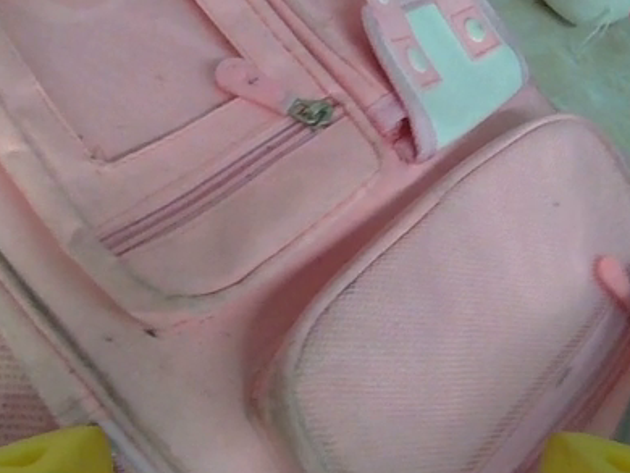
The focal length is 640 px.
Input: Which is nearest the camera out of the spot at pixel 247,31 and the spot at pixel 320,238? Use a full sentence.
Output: Depth-wise, of the spot at pixel 247,31 and the spot at pixel 320,238, the nearer is the spot at pixel 320,238.
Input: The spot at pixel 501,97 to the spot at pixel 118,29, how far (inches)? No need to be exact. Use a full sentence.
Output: The 3D distance between the spot at pixel 501,97 and the spot at pixel 118,29 comes to 7 in.
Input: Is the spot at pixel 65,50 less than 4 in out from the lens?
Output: no
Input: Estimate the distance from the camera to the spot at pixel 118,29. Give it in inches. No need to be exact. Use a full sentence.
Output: Relative to the camera, the spot at pixel 118,29 sits at a depth of 9 in.
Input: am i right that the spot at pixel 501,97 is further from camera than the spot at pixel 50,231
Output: yes
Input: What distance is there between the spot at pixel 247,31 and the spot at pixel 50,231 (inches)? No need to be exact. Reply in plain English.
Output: Straight-line distance, the spot at pixel 247,31 to the spot at pixel 50,231: 4 in.
